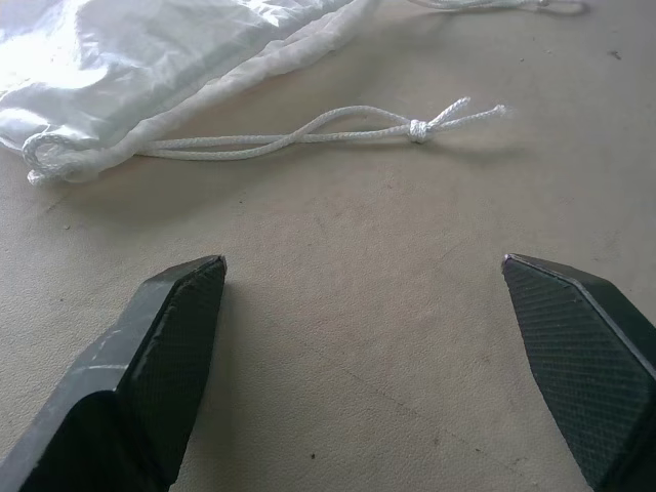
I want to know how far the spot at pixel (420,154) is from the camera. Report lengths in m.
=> Approximately 0.14 metres.
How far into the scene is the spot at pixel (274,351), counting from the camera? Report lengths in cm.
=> Somewhere near 10 centimetres.
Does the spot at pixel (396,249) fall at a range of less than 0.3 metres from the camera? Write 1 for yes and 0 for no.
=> 1
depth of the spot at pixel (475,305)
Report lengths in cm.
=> Maybe 10 centimetres.
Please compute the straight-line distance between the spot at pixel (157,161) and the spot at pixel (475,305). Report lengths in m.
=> About 0.10 metres apart.
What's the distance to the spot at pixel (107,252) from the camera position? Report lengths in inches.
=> Depth: 4 inches.
